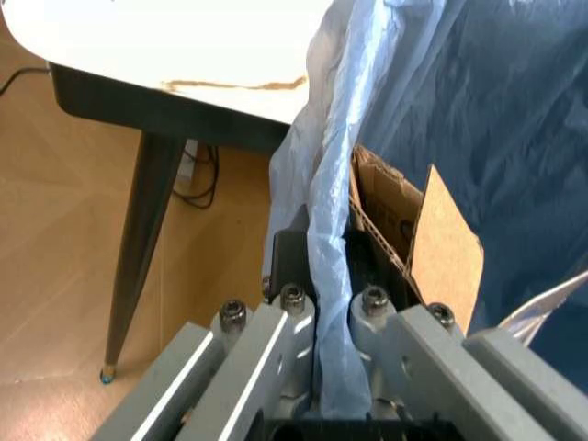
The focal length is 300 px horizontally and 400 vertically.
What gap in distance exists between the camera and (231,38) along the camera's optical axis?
0.196m

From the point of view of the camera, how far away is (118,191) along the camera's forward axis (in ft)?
2.976

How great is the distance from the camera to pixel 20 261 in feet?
2.402

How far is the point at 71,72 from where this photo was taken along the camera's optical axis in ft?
0.607

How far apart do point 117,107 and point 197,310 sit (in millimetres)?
737

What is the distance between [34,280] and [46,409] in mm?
235

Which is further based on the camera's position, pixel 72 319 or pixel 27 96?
pixel 27 96

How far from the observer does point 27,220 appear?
0.770 metres

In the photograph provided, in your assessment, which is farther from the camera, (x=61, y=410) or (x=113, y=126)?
(x=113, y=126)

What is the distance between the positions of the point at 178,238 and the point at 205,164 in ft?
0.819

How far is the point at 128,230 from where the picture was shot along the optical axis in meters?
0.399

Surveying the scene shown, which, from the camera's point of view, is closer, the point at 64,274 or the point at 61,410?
the point at 61,410

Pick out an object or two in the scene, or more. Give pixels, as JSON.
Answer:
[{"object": "bag", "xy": [441, 118]}]

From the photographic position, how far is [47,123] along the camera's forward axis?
0.884 metres

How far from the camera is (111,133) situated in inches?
38.00

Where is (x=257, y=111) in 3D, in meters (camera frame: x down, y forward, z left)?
(-0.065, 0.235, 0.026)

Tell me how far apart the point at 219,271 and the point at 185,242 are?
12.8 cm

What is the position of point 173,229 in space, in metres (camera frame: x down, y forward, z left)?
(0.017, 0.941, 0.374)
